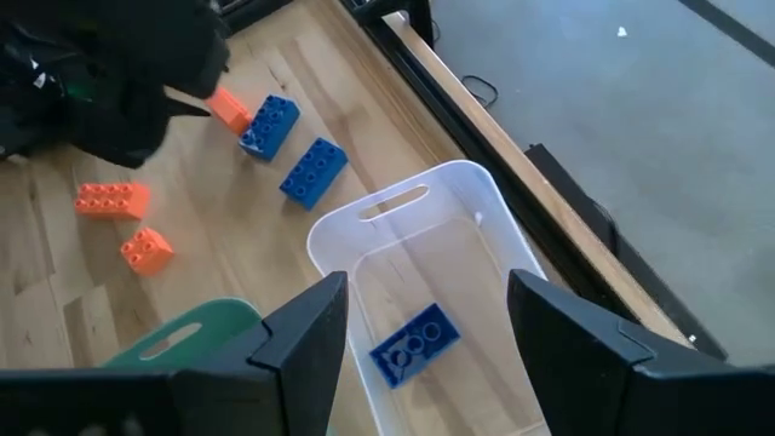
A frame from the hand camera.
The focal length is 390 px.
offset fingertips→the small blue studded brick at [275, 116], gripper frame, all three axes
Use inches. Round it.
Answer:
left by 5 inches, then up by 1 inch, then forward by 12 inches
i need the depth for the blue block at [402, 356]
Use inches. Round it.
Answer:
roughly 12 inches
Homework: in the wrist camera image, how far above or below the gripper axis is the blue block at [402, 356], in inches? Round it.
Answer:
down by 6 inches
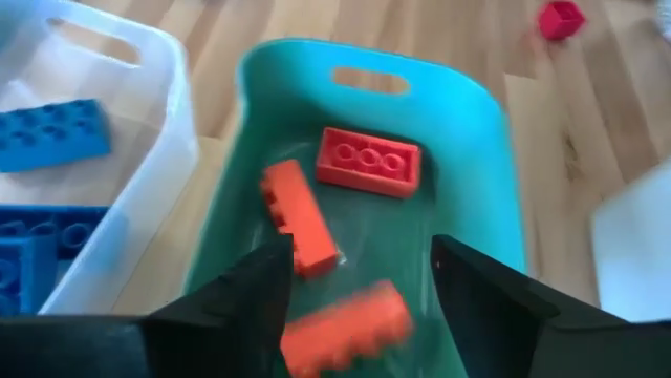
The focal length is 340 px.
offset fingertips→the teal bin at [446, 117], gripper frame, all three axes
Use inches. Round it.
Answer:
right by 2 inches, then up by 1 inch, then forward by 5 inches
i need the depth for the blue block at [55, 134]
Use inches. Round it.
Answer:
roughly 8 inches
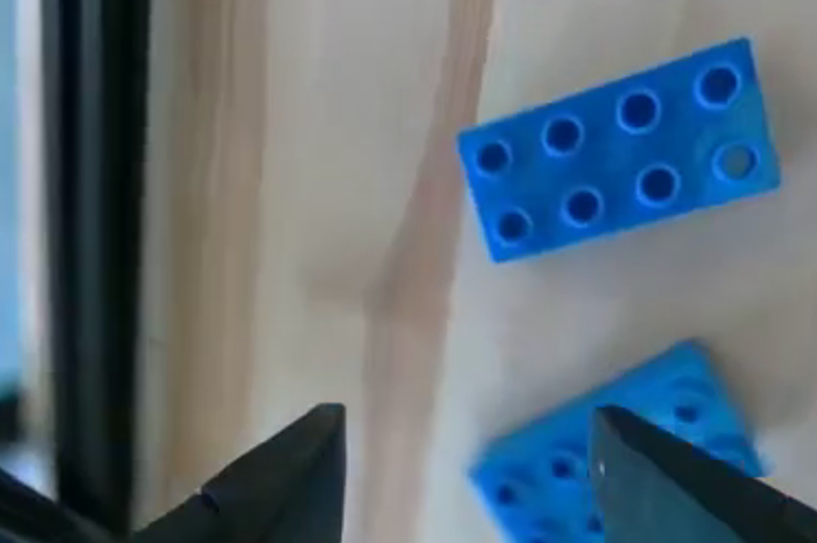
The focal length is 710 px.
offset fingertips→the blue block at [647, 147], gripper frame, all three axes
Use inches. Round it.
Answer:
right by 2 inches, then up by 1 inch, then forward by 2 inches
